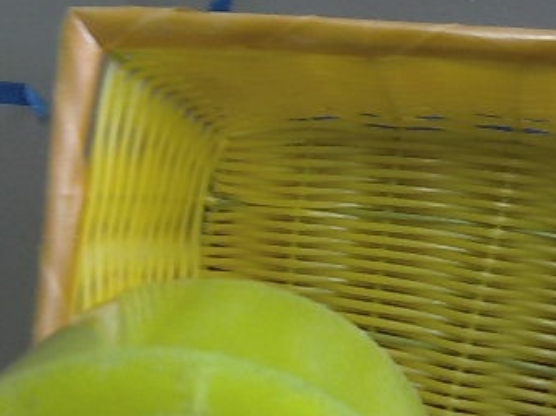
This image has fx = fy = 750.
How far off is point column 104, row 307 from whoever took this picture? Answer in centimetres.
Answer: roughly 14.2 centimetres
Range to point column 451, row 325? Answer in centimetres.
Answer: roughly 28.7 centimetres
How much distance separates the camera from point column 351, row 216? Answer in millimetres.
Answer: roughly 297 millimetres
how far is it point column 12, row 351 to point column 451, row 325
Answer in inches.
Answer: roughly 7.9 inches
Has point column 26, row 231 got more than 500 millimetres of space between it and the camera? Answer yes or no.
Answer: no
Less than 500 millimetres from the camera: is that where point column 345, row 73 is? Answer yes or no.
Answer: yes
